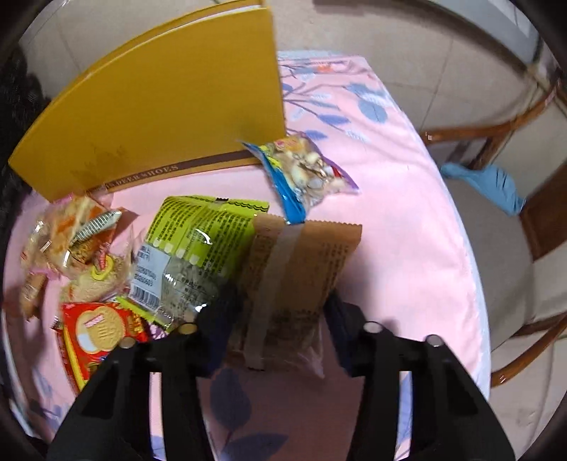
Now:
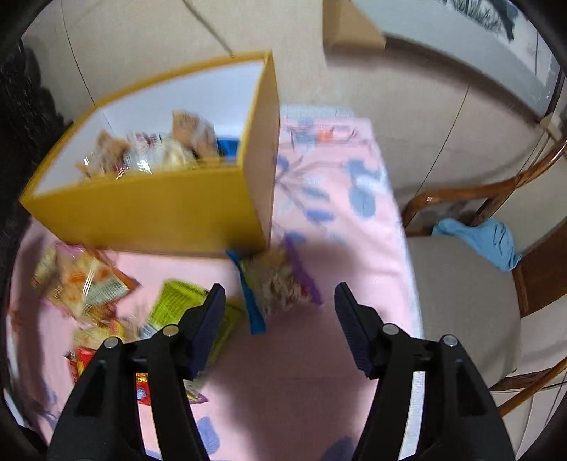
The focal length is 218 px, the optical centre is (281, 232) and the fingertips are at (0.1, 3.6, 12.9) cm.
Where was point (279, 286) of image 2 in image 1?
[310, 165]
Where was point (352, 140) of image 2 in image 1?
[351, 71]
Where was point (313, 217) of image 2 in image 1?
[327, 121]
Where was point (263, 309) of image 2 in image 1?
[297, 188]
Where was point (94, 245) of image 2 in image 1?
[86, 189]
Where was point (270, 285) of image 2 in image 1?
[299, 165]
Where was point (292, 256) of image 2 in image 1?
[313, 147]
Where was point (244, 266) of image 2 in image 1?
[266, 149]
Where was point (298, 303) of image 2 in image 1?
[333, 185]
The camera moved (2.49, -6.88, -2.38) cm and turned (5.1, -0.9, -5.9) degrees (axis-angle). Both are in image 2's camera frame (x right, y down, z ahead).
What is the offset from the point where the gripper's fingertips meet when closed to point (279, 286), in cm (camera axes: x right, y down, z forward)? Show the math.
Match in image 1: (310, 165)
Lens distortion: small
With the camera's turn undone = (310, 165) rotated by (-5.1, 0.9, 5.9) degrees = (318, 189)
Parallax in y = 189 - 286 = -97 px
Pixels from centre = 189 - 232 = -43 px
Depth = (focal length * move down - pixels from centre * move ahead) / parallax = (218 * (-6.88) - (-43) * (-2.38)) / (-97) = (-1499.84 - 102.34) / (-97) = -1602.18 / (-97) = 16.5 cm
Right of the camera = (x - centre x) * depth / focal length = (279 - 281) * 16.5 / 218 = -0.2 cm
Down from the camera = (y - centre y) * depth / focal length = (286 - 232) * 16.5 / 218 = 4.1 cm
From the fingertips = (right, down, depth) - fingertips = (-0.2, 4.1, 16.5) - (0.1, 3.6, 12.9) = (-0.3, 0.5, 3.6) cm
Between the fingers? no
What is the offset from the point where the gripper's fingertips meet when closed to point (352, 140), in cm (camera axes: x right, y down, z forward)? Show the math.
Match in image 1: (351, 71)
Lens distortion: too large to triangulate
Estimated depth ~ 28.3 cm
Right of the camera ~ 10.2 cm
Down from the camera ~ -13.2 cm
From the fingertips = (right, down, depth) - fingertips = (10.2, -13.2, 28.3) - (0.1, 3.6, 12.9) = (10.1, -16.8, 15.4) cm
Between the fingers? no
